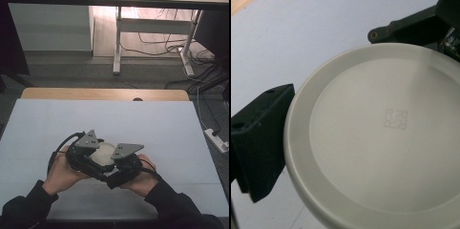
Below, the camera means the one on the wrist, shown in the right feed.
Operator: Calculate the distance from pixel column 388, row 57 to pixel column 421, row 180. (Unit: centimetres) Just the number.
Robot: 4.9
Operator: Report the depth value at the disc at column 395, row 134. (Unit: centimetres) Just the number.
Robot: 7.1
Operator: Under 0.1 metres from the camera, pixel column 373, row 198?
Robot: yes
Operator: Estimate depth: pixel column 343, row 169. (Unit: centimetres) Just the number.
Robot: 6.8
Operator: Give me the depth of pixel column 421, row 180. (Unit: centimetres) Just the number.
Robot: 6.3
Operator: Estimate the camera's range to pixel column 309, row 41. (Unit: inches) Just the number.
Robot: 13.7
